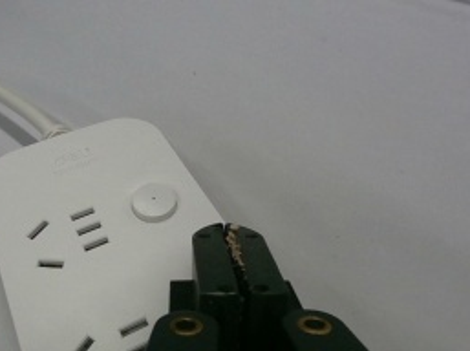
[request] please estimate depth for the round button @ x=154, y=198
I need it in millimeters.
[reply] approximately 127 millimeters
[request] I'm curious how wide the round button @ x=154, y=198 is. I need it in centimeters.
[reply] approximately 1.4 centimeters
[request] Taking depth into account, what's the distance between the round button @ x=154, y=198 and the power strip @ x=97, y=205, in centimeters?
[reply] approximately 1.8 centimeters
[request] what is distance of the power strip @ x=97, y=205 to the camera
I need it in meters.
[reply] approximately 0.128 meters
